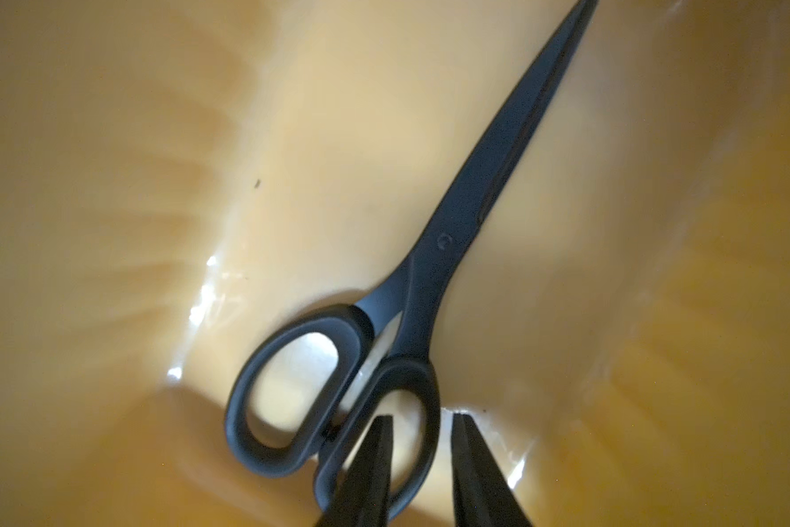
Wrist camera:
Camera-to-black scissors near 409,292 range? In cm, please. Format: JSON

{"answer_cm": 9.7}

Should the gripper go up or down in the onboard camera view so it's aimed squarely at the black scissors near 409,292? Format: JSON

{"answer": "up"}

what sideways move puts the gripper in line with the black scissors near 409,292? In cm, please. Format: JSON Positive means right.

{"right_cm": -0.5}

